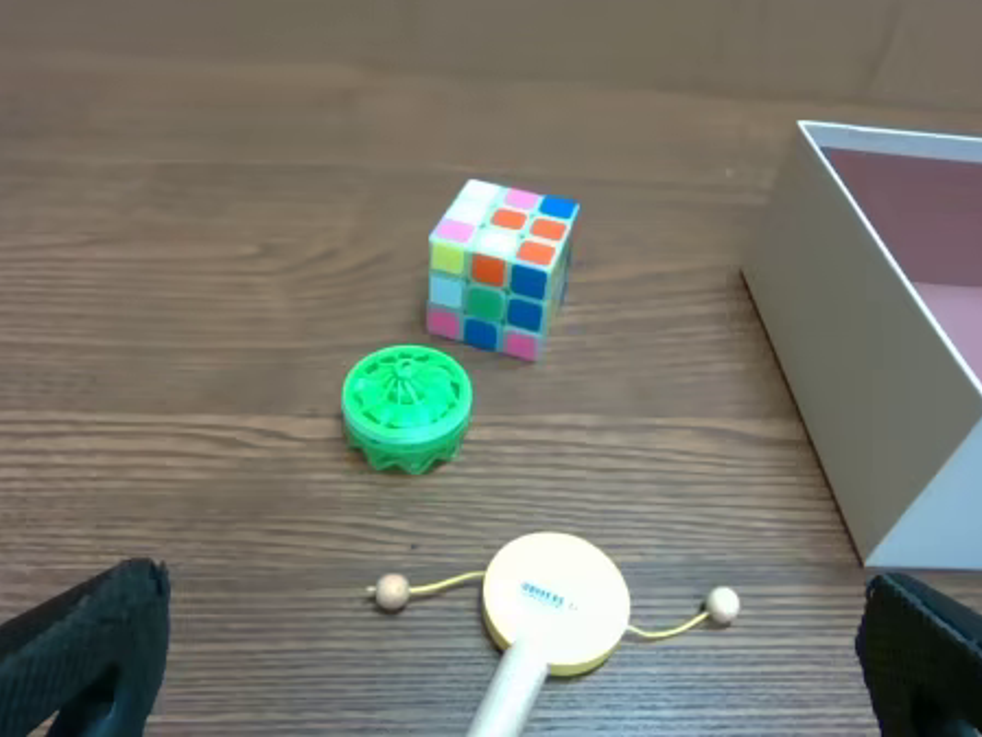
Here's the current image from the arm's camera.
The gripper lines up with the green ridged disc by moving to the left.
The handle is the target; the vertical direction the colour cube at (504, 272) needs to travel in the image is down.
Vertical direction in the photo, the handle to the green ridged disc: up.
